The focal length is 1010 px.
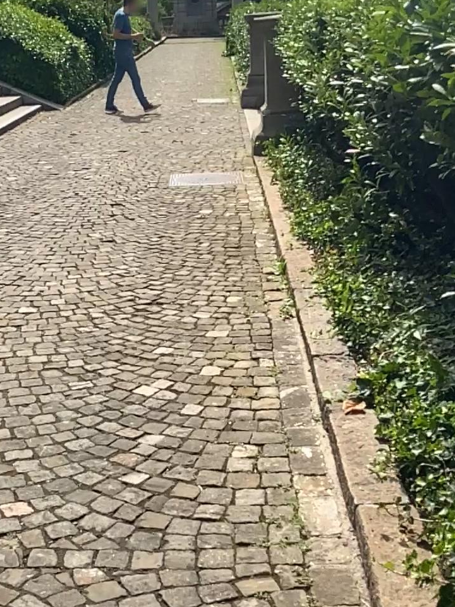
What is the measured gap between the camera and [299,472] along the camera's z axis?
325 centimetres

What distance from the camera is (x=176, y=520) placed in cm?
298

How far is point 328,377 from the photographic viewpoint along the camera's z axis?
13.2 feet

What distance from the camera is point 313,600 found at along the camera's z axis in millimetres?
2548

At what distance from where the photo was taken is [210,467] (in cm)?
331

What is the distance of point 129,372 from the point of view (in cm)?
413

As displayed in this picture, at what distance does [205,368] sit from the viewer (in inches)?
164

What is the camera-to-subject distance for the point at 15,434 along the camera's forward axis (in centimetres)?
357
